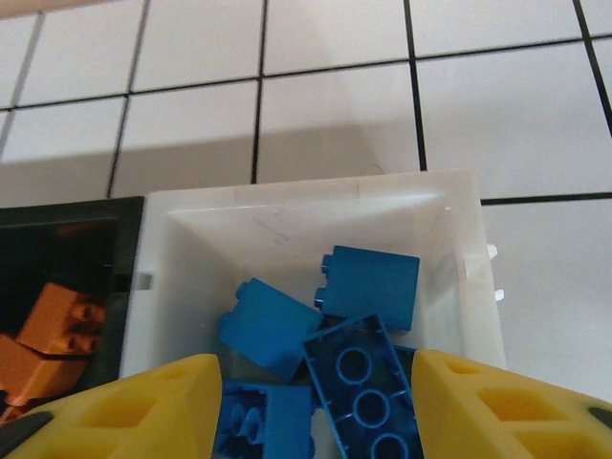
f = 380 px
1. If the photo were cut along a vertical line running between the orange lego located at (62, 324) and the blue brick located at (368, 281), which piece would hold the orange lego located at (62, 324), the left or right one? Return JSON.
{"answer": "left"}
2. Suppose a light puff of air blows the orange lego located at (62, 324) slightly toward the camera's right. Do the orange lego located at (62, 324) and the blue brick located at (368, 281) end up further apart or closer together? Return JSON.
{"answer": "closer together"}
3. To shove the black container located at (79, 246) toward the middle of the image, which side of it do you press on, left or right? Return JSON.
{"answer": "left"}
